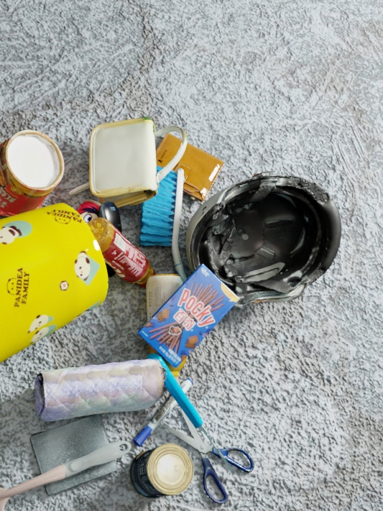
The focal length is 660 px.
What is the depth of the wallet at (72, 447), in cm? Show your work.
Opposite edges: (37, 464), (108, 440)
Actual size ≈ 12.0 cm
Size in pixels = √((108 − 37)² + (464 − 440)²) = 75 px
Depth = focal length × actual size ÷ size in pixels = 660 × 12.0 ÷ 75 = 105.6 cm
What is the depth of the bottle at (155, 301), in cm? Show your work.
Opposite edges: (168, 273), (174, 376)
Actual size ≈ 17.6 cm
Size in pixels = √((174 − 168)² + (376 − 273)²) = 103 px
Depth = focal length × actual size ÷ size in pixels = 660 × 17.6 ÷ 103 = 112.8 cm
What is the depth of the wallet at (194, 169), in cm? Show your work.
Opposite edges: (156, 151), (214, 182)
Actual size ≈ 12.9 cm
Size in pixels = √((214 − 156)² + (182 − 151)²) = 66 px
Depth = focal length × actual size ÷ size in pixels = 660 × 12.9 ÷ 66 = 129.0 cm
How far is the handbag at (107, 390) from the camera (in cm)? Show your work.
Opposite edges: (35, 398), (164, 381)
Actual size ≈ 20.5 cm
Size in pixels = √((164 − 35)² + (398 − 381)²) = 130 px
Depth = focal length × actual size ÷ size in pixels = 660 × 20.5 ÷ 130 = 104.1 cm
